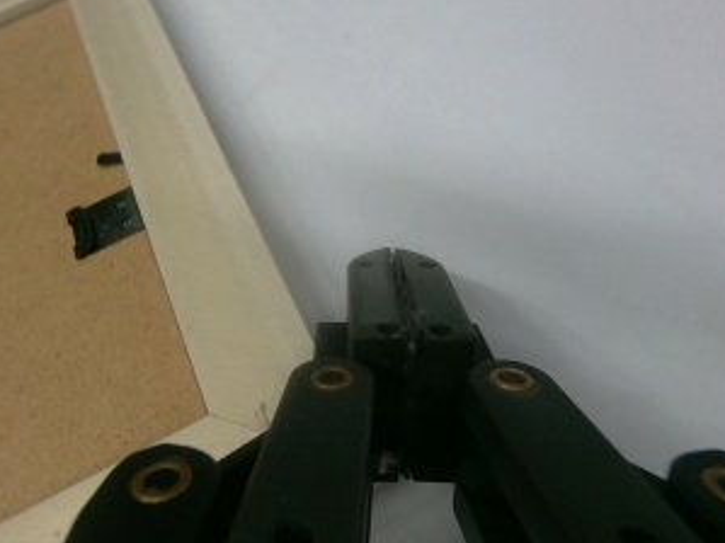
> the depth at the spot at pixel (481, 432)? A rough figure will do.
68mm
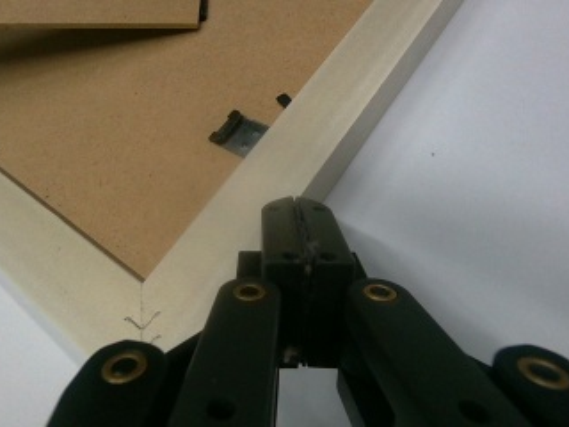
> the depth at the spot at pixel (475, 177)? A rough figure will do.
128mm
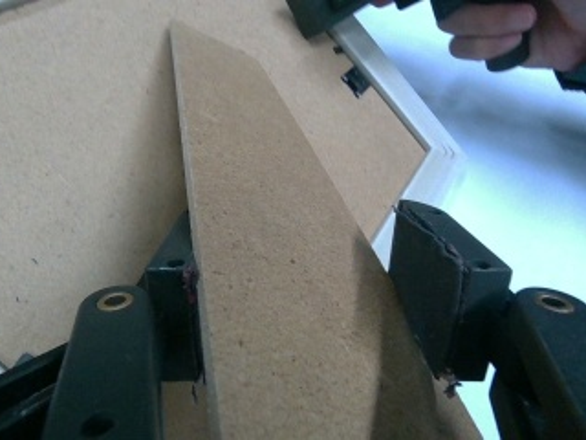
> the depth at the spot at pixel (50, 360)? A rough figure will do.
63mm
